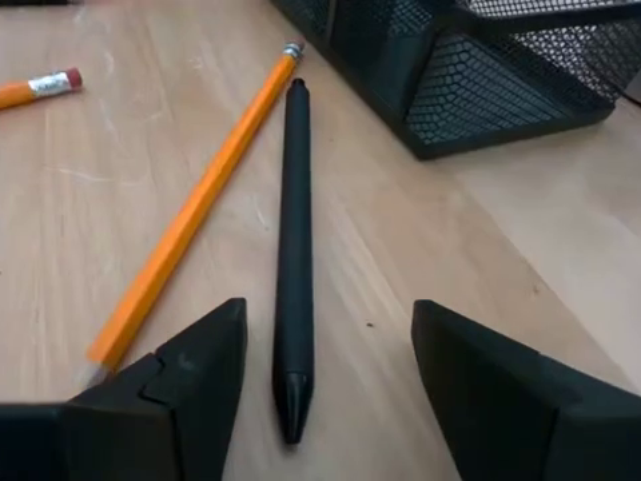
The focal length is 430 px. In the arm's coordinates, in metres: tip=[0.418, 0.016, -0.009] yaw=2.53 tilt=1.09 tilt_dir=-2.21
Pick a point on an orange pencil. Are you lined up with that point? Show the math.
Orange pencil: at (191, 213)
Where the gripper would land if it went straight down: (324, 330)
Error right in the picture ≈ -0.040 m
Error up in the picture ≈ 0.034 m
Picture right, in the arm's axes = (cos(yaw), sin(yaw)) = (cos(2.53), sin(2.53)) = (-0.819, 0.574)
Picture up, in the arm's axes = (-sin(yaw), cos(yaw)) = (-0.574, -0.819)
Move = error right · picture right + error up · picture up = -0.040 · (-0.819, 0.574) + 0.034 · (-0.574, -0.819) = (0.013, -0.051) m
New position = tip + move = (0.418, 0.016) + (0.013, -0.051) = (0.431, -0.035) m
Distance to move = √(0.013² + (-0.051)²) = 0.053 m
Lined up (within 0.02 m)? 0.053 ≥ 0.02, so no
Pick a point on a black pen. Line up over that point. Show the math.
Black pen: at (291, 241)
Where the gripper would land if it went straight down: (324, 330)
Error right in the picture ≈ -0.009 m
Error up in the picture ≈ 0.025 m
Picture right, in the arm's axes = (cos(yaw), sin(yaw)) = (cos(2.53), sin(2.53)) = (-0.819, 0.574)
Picture up, in the arm's axes = (-sin(yaw), cos(yaw)) = (-0.574, -0.819)
Move = error right · picture right + error up · picture up = -0.009 · (-0.819, 0.574) + 0.025 · (-0.574, -0.819) = (-0.007, -0.026) m
New position = tip + move = (0.418, 0.016) + (-0.007, -0.026) = (0.411, -0.010) m
Distance to move = √((-0.007)² + (-0.026)²) = 0.027 m
Lined up before moving (within 0.02 m)? 0.027 ≥ 0.02, so no
